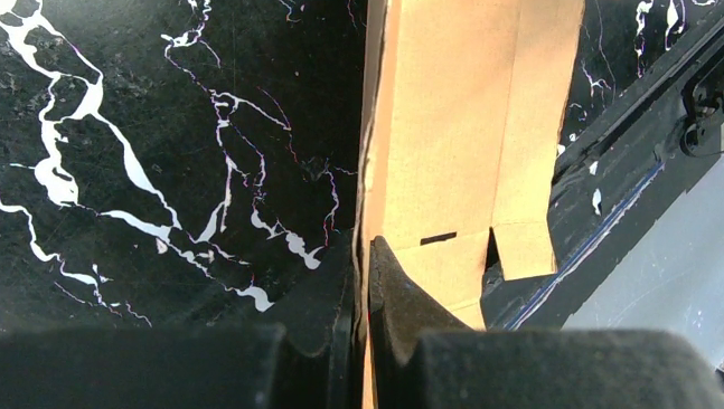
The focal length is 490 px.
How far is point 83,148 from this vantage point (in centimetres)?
19.0

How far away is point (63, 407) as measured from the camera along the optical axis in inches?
1.22

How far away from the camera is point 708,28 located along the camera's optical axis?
1.324 ft

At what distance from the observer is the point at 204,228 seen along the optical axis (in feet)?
0.745

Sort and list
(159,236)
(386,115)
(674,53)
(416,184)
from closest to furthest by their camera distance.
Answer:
(159,236) → (386,115) → (416,184) → (674,53)

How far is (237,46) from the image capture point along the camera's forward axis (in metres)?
0.208

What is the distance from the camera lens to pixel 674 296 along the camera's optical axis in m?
0.533

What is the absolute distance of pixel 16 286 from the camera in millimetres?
194

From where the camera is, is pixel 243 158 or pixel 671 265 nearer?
pixel 243 158

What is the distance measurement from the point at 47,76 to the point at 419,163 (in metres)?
0.182

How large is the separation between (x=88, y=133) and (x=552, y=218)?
317 millimetres

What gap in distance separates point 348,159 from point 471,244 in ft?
0.383

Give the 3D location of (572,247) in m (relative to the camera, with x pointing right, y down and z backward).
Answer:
(0.174, 0.035, -0.398)

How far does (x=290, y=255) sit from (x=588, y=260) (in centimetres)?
28.1

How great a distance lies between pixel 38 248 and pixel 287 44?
0.438 feet

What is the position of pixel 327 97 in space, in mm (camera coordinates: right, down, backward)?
(-17, -53, -238)

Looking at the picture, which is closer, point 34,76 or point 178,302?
point 34,76

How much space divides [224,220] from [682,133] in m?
0.415

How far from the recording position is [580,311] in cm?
43.1

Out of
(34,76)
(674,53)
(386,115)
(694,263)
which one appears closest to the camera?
(34,76)

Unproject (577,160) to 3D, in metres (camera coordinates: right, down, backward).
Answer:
(0.167, -0.034, -0.367)

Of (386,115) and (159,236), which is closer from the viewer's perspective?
(159,236)

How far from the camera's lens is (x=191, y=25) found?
0.643 ft
